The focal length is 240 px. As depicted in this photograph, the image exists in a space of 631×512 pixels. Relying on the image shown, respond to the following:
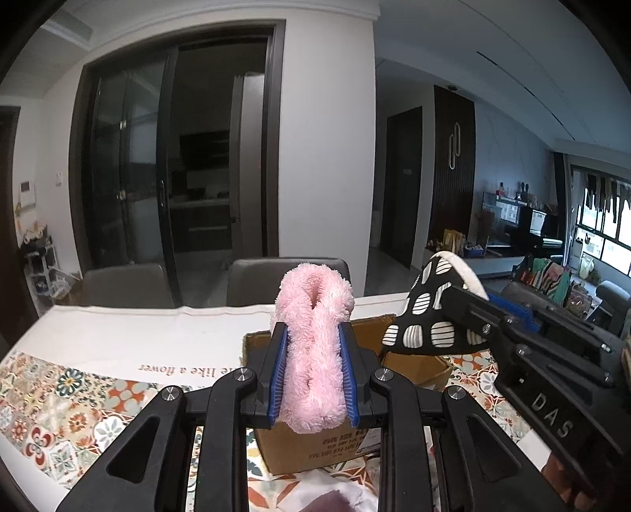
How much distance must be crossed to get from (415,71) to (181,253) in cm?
370.3

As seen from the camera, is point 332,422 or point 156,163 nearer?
point 332,422

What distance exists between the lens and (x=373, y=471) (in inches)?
8.96

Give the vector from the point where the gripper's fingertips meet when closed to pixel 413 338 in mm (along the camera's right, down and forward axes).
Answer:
(66, 11, 14)

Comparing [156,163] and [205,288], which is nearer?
[156,163]

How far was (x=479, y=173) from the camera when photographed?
7.568ft

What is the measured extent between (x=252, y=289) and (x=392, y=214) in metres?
3.036

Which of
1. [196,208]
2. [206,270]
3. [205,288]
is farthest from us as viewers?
[196,208]

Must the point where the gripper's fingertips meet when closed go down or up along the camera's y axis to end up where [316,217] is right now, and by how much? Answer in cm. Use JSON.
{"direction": "up", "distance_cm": 33.8}

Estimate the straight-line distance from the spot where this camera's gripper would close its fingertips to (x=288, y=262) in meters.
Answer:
0.590

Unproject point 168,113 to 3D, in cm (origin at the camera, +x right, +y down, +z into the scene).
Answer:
(-89.9, -96.5, 108.4)

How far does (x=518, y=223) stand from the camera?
2589mm

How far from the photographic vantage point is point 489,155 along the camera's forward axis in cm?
223.4

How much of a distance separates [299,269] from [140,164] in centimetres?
167.1

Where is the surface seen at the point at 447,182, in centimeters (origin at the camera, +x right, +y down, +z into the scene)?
(150.9, -95.6, 228.1)

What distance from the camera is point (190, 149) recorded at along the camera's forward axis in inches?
111.40

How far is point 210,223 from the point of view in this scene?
3.050 metres

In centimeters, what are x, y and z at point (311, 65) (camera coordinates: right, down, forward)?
(-0.4, -120.6, 107.2)

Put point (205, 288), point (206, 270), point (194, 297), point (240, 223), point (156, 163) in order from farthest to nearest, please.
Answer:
point (206, 270)
point (205, 288)
point (194, 297)
point (240, 223)
point (156, 163)

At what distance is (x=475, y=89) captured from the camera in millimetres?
1691

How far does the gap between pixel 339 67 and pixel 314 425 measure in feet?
5.402

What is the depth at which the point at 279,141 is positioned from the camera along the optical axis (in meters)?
1.231

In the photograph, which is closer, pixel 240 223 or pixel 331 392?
pixel 331 392

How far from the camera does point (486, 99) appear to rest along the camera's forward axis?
5.767ft

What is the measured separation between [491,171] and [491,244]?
3.191ft

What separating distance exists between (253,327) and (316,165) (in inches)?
41.93

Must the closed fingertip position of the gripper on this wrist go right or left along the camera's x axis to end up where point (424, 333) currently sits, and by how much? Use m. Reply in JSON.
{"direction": "right", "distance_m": 0.071}
